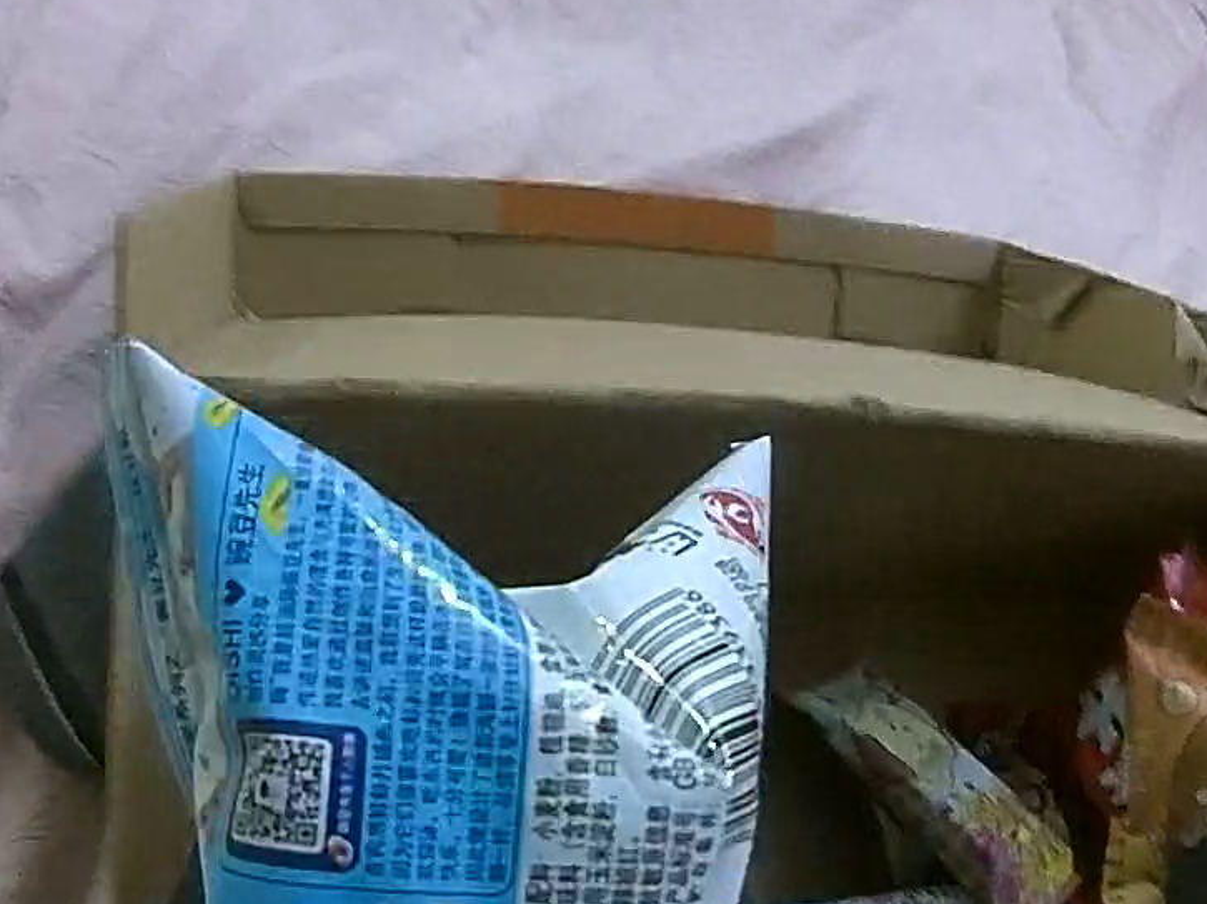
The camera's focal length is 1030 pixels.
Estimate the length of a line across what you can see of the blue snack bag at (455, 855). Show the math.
Physical size: about 4.6 cm
Endpoints: (197, 855), (750, 855)
Size in the image = 750 - 197 = 553 px
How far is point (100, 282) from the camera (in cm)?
38.1
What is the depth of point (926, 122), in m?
0.581
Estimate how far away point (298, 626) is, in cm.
7.9
